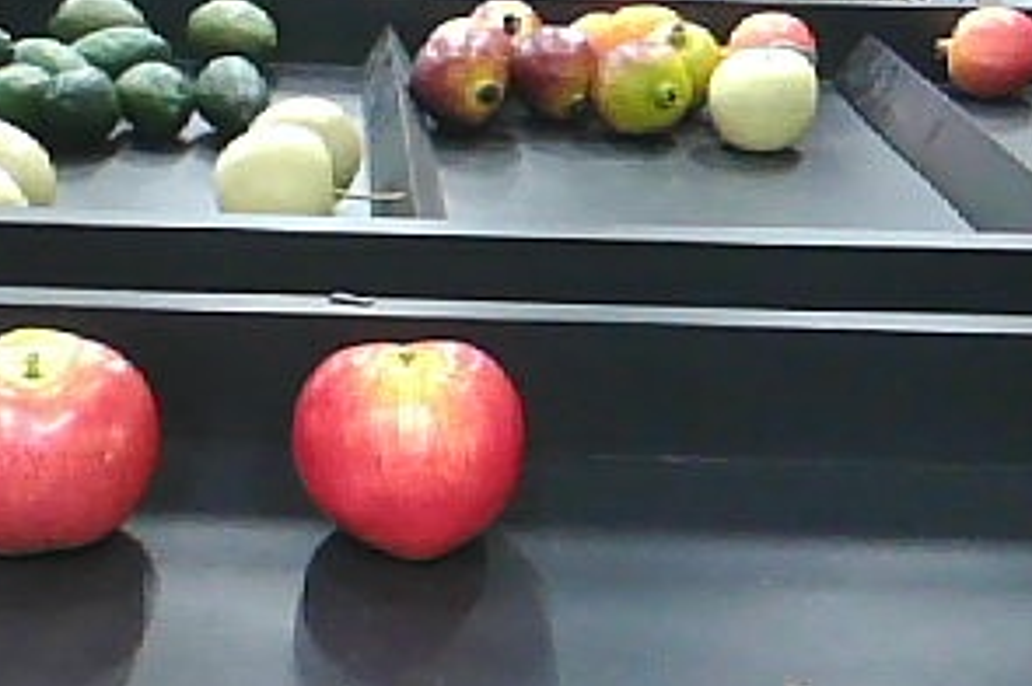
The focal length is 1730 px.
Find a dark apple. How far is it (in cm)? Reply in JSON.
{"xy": [404, 425], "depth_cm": 70.3}
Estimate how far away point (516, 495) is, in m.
0.802
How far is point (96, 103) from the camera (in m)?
1.298
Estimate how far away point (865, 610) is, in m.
0.711
